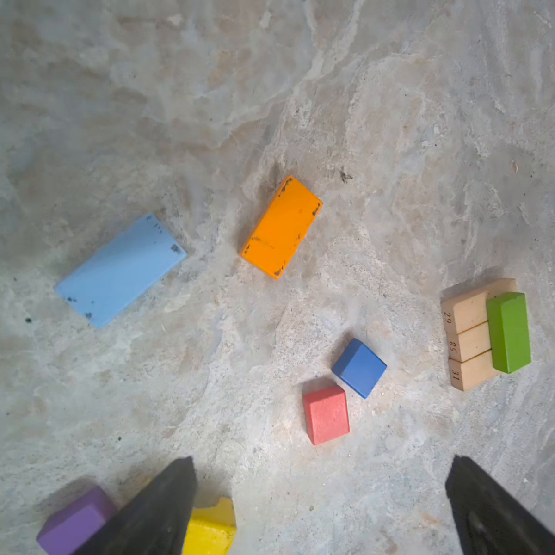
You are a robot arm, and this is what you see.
Prompt: To get the green brick near (506, 307) sharp after focusing on the purple cube near (74, 523), would the focus have to move closer in?
Response: no

Prompt: Suppose the robot picks up the blue cube near (358, 366), then the purple cube near (74, 523). Which way does its hand move between the picks, left or right?
Response: left

Prompt: From the camera's view, can you rule out the blue cube near (358, 366) being to the left of the purple cube near (74, 523)?
Response: yes

Prompt: If y coordinates were measured upward from the bottom edge of the photo, which of the purple cube near (74, 523) or the green brick near (506, 307) would have the larger y?
Response: the green brick

Prompt: Pulled directly away from the camera, would the green brick near (506, 307) lead the way ahead of the purple cube near (74, 523)?
Response: yes

